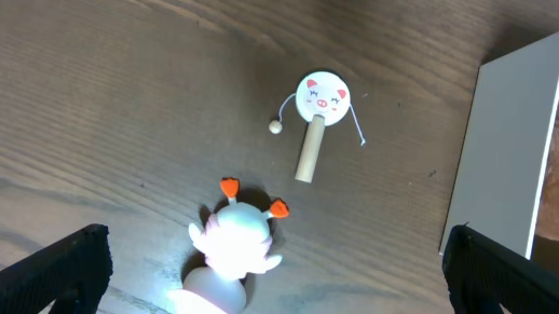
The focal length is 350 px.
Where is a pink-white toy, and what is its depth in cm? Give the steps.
Position in the image: (234, 239)
Edges: (193, 242), (274, 266)
Size in pixels = sqrt((274 - 193)^2 + (266 - 242)^2) = 84 px
Actual size: about 6.8 cm
Depth = focal length * actual size / size in pixels = 350 * 6.8 / 84 = 28.3 cm
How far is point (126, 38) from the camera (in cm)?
32.9
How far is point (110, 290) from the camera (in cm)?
30.0
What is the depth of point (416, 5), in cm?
35.0
